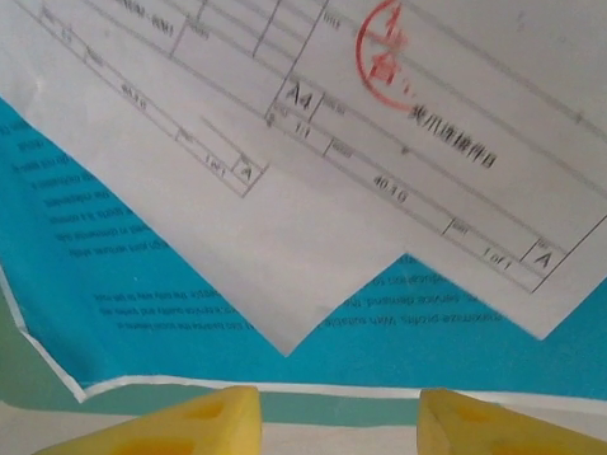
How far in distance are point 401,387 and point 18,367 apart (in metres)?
0.179

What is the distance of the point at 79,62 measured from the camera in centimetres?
14.1

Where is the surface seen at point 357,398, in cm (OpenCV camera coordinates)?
(1.8, 5.7, 16.6)

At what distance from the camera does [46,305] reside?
20.1cm

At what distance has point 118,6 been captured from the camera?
12.9 centimetres

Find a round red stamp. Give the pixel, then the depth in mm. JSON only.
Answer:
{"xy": [384, 45], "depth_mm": 110}

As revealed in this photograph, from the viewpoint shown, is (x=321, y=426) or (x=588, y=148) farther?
(x=321, y=426)

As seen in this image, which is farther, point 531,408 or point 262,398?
point 262,398

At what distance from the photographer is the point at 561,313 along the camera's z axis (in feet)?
0.408

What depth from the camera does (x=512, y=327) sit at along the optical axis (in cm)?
13.1

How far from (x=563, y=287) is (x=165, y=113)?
4.48 inches

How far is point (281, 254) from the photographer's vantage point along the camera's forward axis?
0.484ft

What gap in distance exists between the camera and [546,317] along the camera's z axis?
126mm

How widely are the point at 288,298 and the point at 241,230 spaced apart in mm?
26

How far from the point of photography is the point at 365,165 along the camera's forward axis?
0.125 metres

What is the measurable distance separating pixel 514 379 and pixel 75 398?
0.190 meters

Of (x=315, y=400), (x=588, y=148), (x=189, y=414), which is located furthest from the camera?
(x=315, y=400)

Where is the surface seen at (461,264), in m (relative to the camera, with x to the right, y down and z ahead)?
(0.041, 0.010, 0.128)
